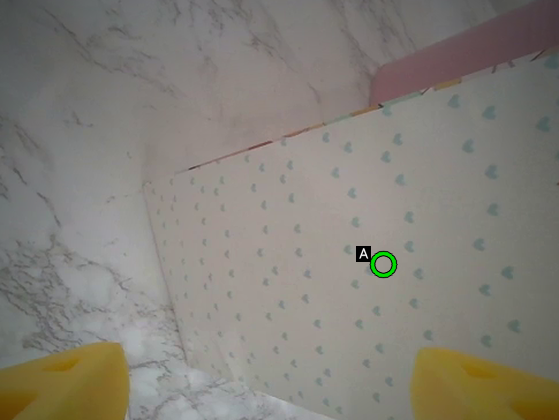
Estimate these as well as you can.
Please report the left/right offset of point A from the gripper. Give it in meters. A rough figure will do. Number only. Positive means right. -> +0.04
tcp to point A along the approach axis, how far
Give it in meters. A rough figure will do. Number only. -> 0.05
